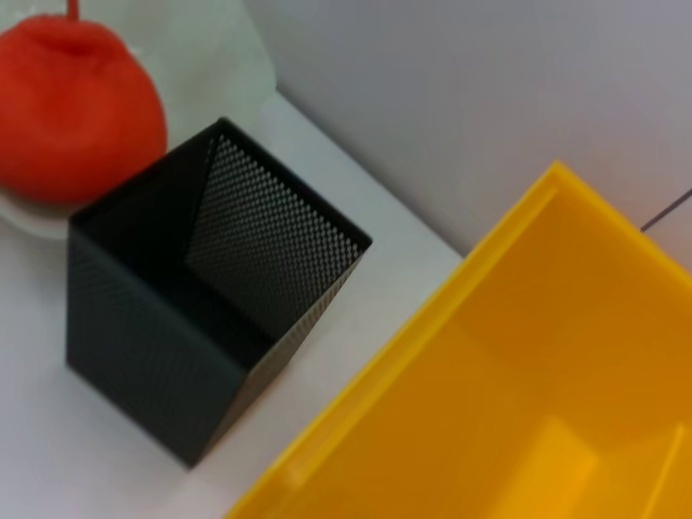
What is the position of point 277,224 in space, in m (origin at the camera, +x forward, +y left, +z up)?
(0.260, 0.030, 0.015)

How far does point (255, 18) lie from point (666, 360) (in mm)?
288

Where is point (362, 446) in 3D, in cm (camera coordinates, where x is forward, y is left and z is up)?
(30.5, -0.4, -8.6)

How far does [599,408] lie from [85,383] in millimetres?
244

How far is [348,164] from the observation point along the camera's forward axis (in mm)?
401

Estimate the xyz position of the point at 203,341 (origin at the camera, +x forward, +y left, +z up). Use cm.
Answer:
(20.2, 4.6, -2.5)

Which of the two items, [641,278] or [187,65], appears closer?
[641,278]

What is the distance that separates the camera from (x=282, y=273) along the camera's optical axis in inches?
10.89

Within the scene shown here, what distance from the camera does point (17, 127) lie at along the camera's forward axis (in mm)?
266

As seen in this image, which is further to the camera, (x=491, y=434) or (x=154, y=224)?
(x=491, y=434)

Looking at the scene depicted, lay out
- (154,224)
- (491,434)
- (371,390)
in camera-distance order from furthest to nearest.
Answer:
(491,434)
(154,224)
(371,390)

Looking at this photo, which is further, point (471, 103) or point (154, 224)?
point (471, 103)

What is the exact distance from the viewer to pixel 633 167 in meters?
0.314

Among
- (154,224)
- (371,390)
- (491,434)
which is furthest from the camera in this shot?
(491,434)

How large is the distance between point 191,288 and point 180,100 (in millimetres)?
115

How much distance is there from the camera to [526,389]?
352 millimetres

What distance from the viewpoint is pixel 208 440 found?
0.814ft

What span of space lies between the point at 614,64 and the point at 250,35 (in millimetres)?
189

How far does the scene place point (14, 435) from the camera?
0.849 feet

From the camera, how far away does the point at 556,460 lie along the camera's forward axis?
13.34 inches

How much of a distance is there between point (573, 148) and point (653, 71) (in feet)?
0.170

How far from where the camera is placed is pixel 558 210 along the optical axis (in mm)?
289

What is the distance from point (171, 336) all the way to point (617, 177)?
0.745 ft
